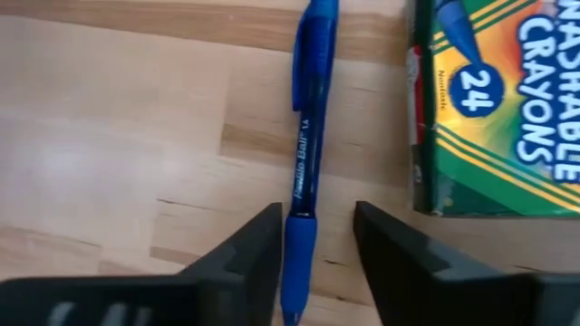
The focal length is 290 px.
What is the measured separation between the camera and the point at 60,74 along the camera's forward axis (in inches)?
4.62

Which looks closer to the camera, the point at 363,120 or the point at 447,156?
the point at 447,156

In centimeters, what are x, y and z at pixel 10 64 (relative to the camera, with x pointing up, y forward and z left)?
(4.0, 11.9, 11.7)

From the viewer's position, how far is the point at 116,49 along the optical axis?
115 millimetres

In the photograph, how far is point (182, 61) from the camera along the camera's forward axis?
112 mm

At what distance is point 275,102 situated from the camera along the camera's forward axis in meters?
0.109

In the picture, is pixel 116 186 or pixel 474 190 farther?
pixel 116 186

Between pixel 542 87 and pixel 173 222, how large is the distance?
4.97 inches

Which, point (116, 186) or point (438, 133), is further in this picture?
point (116, 186)

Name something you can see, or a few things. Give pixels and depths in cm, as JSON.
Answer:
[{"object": "crayon box", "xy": [494, 104], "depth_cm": 7.8}, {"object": "worktop", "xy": [110, 136], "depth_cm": 11.6}, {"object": "blue pen", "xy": [307, 136], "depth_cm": 9.9}]

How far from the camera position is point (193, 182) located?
0.112 meters

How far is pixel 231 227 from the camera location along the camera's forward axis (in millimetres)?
111

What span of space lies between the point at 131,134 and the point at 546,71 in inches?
5.39

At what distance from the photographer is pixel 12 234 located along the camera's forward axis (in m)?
0.121

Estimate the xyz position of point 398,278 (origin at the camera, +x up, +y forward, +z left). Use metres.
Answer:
(-0.028, 0.071, -0.025)

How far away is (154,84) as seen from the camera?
113 mm

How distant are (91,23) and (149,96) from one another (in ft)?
0.127

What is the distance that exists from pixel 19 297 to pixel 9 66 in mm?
132
